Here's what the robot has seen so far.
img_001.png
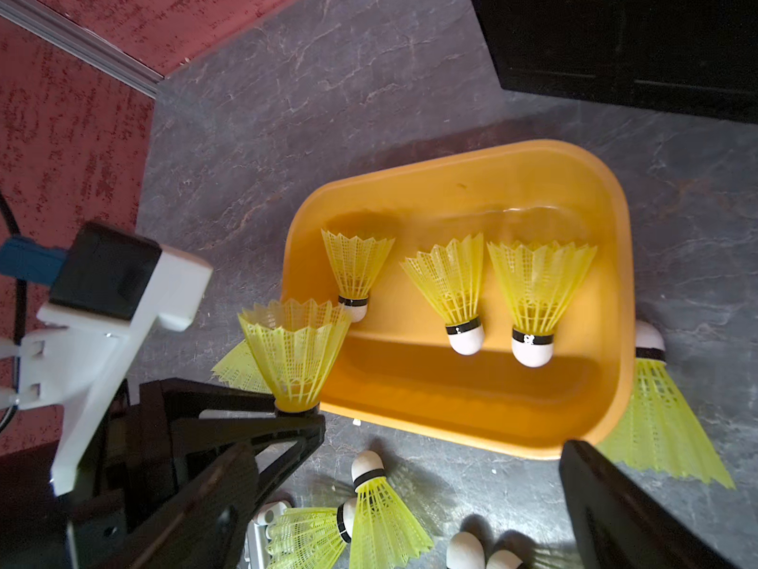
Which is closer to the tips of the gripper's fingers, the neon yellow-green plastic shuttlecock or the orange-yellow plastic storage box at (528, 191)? neon yellow-green plastic shuttlecock
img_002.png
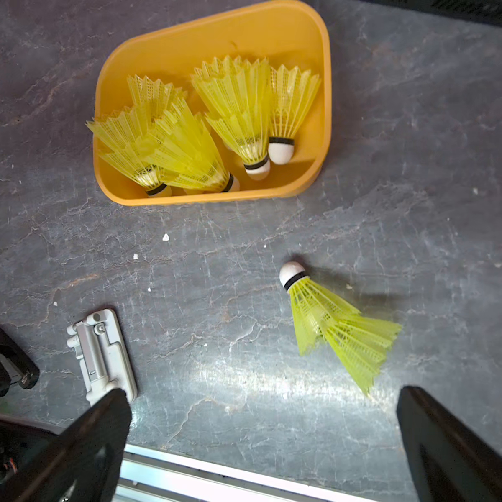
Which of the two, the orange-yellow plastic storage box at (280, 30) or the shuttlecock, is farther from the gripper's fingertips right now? orange-yellow plastic storage box
